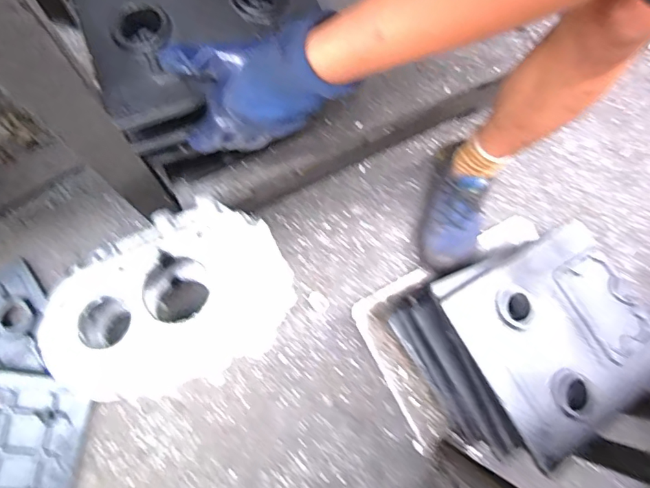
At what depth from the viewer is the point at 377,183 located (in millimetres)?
855

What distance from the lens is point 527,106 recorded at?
0.604 metres

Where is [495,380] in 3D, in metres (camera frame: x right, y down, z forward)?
(0.191, 0.151, 0.561)

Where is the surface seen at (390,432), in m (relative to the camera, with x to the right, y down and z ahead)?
(0.100, 0.290, 0.773)

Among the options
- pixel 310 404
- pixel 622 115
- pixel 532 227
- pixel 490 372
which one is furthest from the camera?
pixel 622 115

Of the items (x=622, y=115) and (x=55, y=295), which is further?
(x=622, y=115)

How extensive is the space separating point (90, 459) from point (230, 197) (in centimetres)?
43.7

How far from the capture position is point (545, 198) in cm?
89.6

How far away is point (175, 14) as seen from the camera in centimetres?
38.5

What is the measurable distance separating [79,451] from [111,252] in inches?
13.79

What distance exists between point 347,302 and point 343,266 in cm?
6.2

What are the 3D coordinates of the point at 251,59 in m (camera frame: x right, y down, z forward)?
(-0.058, -0.145, 0.348)

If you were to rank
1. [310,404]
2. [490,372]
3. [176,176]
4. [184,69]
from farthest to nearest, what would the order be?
[310,404]
[176,176]
[490,372]
[184,69]

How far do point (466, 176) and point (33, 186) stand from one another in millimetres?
723

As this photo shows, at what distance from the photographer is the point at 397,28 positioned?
282 millimetres

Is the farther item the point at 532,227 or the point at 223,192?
the point at 532,227

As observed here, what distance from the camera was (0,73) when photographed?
27.4 cm

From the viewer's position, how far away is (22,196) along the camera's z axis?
742 mm

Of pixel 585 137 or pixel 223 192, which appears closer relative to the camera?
pixel 223 192

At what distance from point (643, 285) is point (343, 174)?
0.561 m

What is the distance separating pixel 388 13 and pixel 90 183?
67.0 cm

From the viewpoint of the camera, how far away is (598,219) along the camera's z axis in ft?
2.928

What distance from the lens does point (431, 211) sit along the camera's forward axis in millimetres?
827
